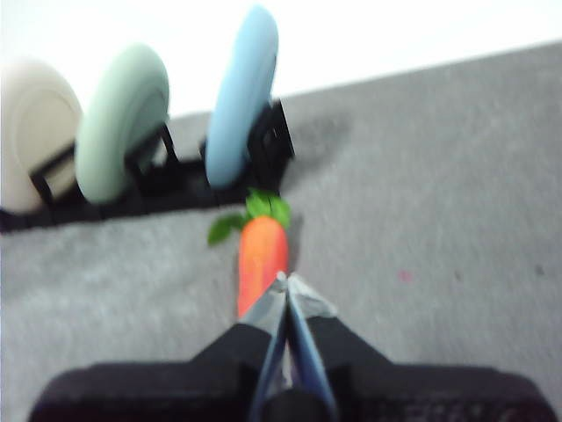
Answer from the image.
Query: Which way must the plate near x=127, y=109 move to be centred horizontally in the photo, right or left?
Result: right
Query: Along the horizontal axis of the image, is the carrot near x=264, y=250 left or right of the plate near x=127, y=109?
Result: right
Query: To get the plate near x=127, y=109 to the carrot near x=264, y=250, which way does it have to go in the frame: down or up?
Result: down
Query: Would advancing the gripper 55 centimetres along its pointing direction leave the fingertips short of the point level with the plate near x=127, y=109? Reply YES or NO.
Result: NO
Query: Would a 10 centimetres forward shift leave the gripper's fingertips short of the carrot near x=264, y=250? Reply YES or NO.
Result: YES
